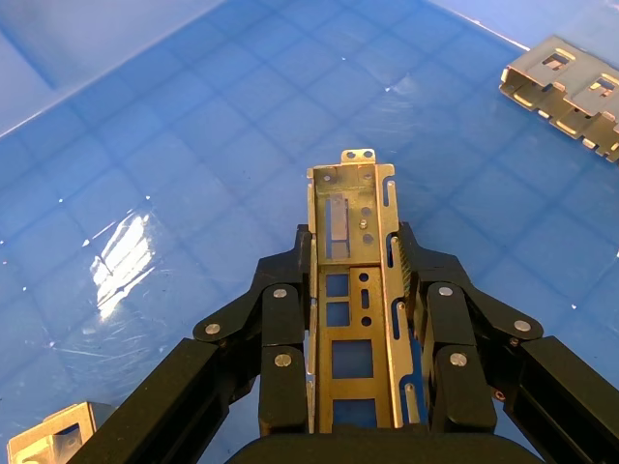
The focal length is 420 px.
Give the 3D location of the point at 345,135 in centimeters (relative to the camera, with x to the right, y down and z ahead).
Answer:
(1.8, -4.7, 20.8)

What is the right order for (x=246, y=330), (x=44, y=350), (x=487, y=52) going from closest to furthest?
(x=246, y=330)
(x=44, y=350)
(x=487, y=52)

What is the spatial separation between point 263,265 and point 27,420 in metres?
0.113

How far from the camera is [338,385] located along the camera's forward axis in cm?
14.7

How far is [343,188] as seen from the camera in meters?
0.182

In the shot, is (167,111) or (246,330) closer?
(246,330)

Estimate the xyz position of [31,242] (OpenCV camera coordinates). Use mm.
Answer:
(-130, 5, 201)

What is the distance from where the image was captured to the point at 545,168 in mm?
184

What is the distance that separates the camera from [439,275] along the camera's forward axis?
0.416 feet

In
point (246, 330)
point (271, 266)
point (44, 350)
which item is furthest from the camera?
point (44, 350)

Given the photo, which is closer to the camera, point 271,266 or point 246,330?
point 246,330

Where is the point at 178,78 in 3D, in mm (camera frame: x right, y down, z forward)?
(-74, -87, 243)

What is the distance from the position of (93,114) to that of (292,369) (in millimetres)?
209

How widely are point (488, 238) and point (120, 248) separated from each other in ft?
0.530

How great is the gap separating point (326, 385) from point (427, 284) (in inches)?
2.12

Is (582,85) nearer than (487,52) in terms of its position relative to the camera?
Yes

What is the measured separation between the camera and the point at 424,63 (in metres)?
0.225

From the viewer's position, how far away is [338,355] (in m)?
0.158

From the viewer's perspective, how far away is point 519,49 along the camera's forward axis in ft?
0.720

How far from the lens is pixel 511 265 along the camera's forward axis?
0.543ft

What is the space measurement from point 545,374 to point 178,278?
14.3cm

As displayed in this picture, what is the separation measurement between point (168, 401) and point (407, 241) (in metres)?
0.095

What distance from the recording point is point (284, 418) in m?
0.079
